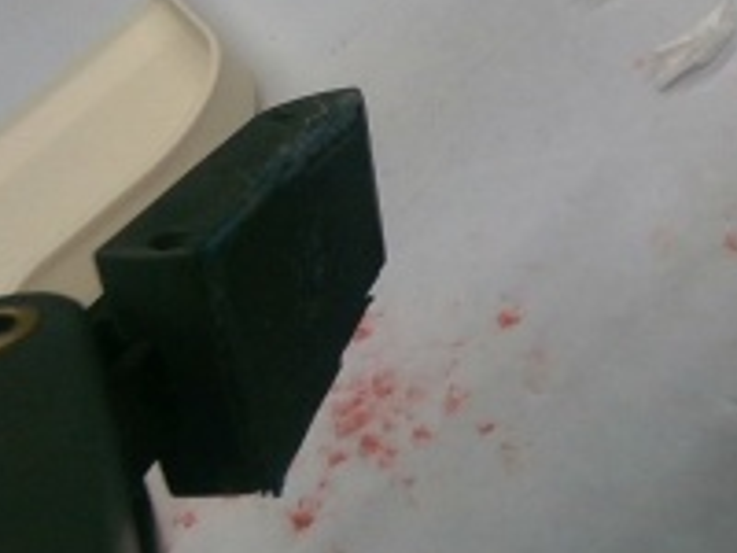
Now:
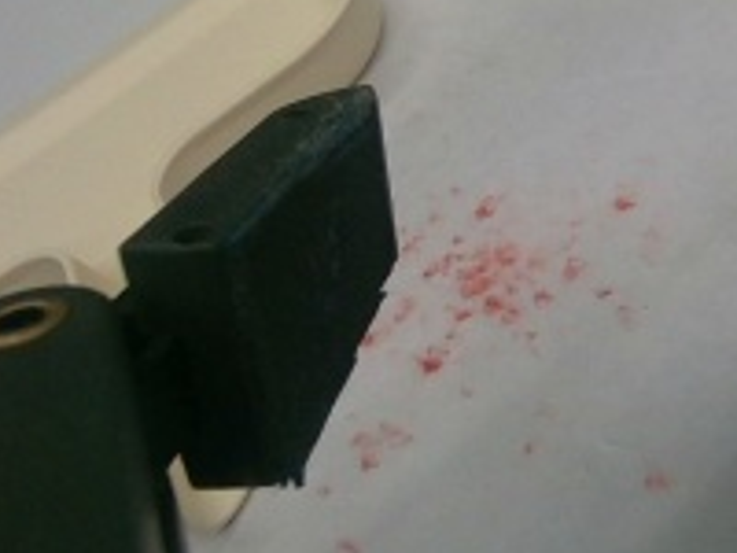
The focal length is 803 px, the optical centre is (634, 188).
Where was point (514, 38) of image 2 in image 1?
[395, 123]
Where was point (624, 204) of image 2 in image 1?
[508, 320]
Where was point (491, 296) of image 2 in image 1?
[367, 435]
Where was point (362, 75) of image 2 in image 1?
hidden
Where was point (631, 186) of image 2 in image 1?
[516, 297]
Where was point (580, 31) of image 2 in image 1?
[464, 112]
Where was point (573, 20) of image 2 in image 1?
[456, 99]
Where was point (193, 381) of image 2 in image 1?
on the gripper
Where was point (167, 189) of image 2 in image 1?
hidden
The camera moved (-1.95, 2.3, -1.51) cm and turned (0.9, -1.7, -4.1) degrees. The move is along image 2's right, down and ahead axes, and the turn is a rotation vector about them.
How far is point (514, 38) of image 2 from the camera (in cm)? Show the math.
In image 1: (395, 123)
Lens distortion: small
Corrected for the turn = (395, 123) rotated by (-0.9, 1.7, 4.1) degrees = (426, 120)
Parallax in x = 426 - 514 = -88 px
Pixels from centre = 426 - 634 = -208 px
Depth = (focal length * move right - pixels from centre * move ahead) / parallax = (803 * (-1.95) - (-208) * (-1.51)) / (-88) = (-1565.85 - 314.08) / (-88) = -1879.93 / (-88) = 21.4 cm
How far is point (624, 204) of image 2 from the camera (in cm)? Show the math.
In image 1: (508, 320)
Lens distortion: small
Corrected for the turn = (508, 320) rotated by (-0.9, 1.7, 4.1) degrees = (522, 324)
Parallax in y = 324 - 204 = 120 px
Pixels from centre = 324 - 188 = 136 px
Depth = (focal length * move down - pixels from centre * move ahead) / parallax = (803 * 2.3 - 136 * (-1.51)) / 120 = (1846.9 - (-205.36)) / 120 = 2052.26 / 120 = 17.1 cm
